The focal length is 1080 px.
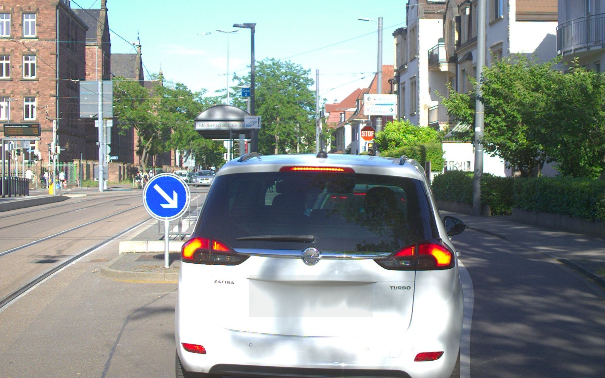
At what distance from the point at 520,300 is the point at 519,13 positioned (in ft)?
125

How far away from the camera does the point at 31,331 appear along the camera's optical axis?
10.2m

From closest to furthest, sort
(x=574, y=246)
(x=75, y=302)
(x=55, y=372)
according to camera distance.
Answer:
(x=55, y=372) < (x=75, y=302) < (x=574, y=246)

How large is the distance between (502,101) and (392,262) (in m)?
28.8

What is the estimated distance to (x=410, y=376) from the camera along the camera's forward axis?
20.2 feet

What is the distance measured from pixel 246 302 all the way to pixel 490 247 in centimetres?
1615

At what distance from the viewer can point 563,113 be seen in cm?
2961

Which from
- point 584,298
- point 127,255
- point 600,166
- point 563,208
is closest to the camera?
point 584,298

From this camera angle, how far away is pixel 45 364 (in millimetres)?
8560

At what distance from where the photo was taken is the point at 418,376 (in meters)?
6.15

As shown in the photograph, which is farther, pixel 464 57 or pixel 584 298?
pixel 464 57

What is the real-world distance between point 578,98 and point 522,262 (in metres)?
11.4

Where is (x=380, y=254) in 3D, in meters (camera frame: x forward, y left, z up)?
(6.28, -0.47, -0.40)

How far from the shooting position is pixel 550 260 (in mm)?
19444

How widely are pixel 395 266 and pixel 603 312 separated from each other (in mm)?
6796

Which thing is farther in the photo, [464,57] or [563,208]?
[464,57]

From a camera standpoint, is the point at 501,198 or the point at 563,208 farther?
the point at 501,198

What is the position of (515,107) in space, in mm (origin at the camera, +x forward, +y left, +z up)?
(34560, -6881, 2461)

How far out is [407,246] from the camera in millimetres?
6235

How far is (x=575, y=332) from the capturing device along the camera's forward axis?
35.3 feet

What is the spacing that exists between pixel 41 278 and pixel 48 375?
7.34 metres

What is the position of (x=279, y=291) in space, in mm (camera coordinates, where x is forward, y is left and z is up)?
(6385, 124, -626)

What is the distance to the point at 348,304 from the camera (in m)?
6.36
